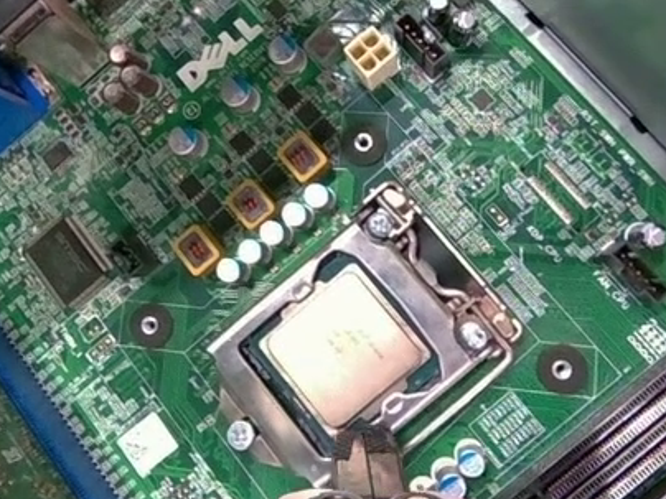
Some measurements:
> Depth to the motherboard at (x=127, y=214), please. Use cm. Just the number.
17.4
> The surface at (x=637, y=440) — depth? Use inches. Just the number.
5.9
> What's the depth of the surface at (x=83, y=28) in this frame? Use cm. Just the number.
16.7
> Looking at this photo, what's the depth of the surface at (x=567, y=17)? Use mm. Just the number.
155
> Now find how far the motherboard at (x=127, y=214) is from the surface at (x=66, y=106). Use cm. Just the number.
3.6
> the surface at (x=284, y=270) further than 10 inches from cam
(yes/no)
No
